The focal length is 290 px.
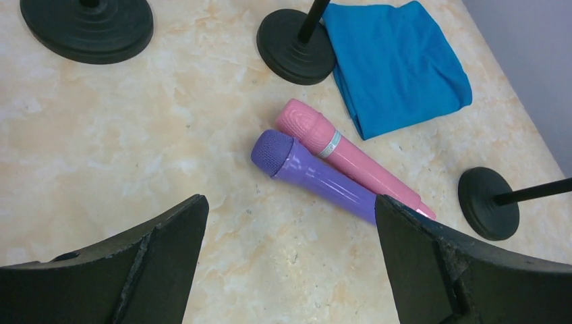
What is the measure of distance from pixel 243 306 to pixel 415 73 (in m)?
0.41

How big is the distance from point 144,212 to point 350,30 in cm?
35.2

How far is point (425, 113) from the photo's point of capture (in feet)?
1.43

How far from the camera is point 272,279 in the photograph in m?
0.29

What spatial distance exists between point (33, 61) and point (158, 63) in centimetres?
10.8

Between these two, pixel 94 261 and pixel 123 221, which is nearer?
pixel 94 261

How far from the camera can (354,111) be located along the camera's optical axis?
388mm

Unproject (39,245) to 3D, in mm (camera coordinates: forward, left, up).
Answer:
(227, 198, -66)

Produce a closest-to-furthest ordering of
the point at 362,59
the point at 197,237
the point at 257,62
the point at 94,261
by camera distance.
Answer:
the point at 94,261, the point at 197,237, the point at 257,62, the point at 362,59

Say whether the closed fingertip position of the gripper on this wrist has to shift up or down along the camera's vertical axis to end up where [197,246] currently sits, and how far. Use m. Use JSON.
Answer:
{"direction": "down", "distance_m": 0.020}

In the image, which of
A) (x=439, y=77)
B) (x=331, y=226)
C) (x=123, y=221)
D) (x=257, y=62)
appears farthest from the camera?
(x=439, y=77)

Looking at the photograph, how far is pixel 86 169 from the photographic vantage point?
0.26m

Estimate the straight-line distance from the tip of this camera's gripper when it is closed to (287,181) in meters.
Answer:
0.15

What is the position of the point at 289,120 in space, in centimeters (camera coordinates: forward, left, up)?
(31.3, 0.2, 4.4)

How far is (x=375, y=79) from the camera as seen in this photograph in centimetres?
41.1

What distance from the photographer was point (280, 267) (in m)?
0.29

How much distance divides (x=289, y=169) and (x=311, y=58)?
0.17m

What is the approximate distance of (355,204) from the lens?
319 mm

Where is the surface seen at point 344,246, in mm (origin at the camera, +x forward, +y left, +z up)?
(330, -61, -95)

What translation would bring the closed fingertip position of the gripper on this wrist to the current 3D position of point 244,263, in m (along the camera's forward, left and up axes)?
(0.134, 0.045, -0.079)

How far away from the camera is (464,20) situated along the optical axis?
611 millimetres

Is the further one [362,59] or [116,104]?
[362,59]

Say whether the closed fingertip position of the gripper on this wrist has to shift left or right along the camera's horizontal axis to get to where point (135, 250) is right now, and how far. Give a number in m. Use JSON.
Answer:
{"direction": "left", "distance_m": 0.043}

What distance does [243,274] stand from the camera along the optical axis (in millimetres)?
279

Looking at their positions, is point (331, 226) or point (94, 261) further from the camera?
point (331, 226)

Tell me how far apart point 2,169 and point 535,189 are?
22.78 inches

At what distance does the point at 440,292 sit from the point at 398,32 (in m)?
0.48
